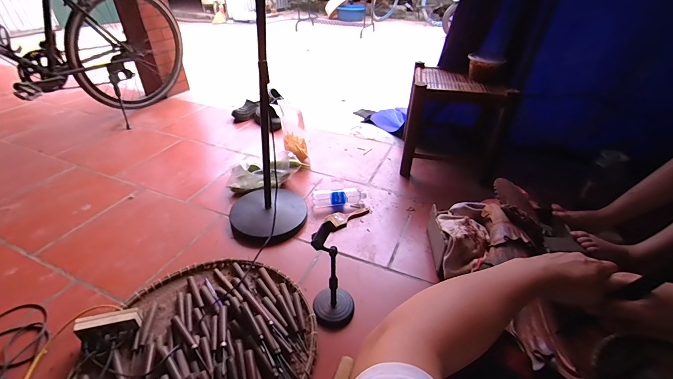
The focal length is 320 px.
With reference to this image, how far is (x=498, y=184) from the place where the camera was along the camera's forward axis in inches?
33.71

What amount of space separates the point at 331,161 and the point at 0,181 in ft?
4.60

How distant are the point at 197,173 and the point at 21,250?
0.61 metres

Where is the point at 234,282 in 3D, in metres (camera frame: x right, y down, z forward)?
(-0.290, 0.262, 0.897)

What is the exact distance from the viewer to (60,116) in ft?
6.01

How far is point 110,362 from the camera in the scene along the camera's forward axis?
2.341 ft

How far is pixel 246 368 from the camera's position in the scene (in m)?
0.69

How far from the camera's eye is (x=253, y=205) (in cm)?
111.5

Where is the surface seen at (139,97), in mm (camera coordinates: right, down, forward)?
(-1216, -566, 1957)

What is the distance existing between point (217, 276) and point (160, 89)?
1624mm

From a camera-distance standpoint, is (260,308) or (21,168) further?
(21,168)

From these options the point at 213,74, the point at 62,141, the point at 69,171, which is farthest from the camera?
the point at 213,74

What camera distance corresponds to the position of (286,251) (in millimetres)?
1062

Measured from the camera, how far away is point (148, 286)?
0.89 m

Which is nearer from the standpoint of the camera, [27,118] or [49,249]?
[49,249]

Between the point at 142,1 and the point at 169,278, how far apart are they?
1667 mm

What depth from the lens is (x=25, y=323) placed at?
801mm

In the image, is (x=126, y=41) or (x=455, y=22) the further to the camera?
(x=126, y=41)

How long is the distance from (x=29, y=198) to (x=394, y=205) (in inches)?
56.20

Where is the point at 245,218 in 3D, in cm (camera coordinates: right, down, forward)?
(-31.1, 9.8, 108.3)

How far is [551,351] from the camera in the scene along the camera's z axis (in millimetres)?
540

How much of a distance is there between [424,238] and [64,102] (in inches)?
88.22

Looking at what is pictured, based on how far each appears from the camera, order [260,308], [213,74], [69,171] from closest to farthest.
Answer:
[260,308]
[69,171]
[213,74]
